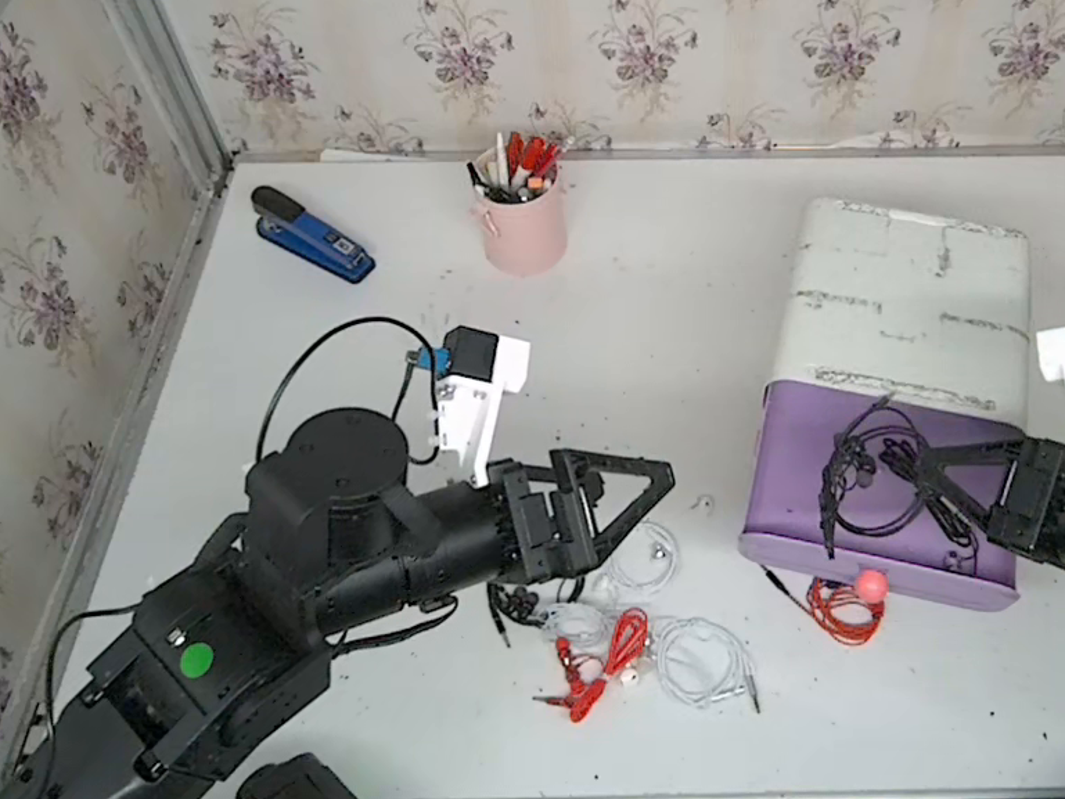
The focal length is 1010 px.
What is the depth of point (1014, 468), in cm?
59.7
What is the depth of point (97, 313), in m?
1.02
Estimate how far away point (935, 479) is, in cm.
63.7
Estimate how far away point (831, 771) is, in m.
0.80
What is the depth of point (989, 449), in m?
0.62
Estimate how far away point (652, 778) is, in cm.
79.5
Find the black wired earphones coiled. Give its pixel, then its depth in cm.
(952, 536), 77.0 cm
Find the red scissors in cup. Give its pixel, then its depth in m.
(522, 157), 1.081 m
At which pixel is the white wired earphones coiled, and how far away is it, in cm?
(701, 661), 85.2 cm
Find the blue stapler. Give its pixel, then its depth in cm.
(305, 237), 110.9 cm
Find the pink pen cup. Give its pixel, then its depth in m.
(520, 236), 1.056 m
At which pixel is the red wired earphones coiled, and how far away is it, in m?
(852, 612), 0.879 m
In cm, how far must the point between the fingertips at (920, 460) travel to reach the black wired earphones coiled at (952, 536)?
15.2
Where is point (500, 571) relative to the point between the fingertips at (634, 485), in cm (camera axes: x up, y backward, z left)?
-3.2, 6.8, 7.2
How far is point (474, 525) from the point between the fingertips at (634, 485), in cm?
11.6
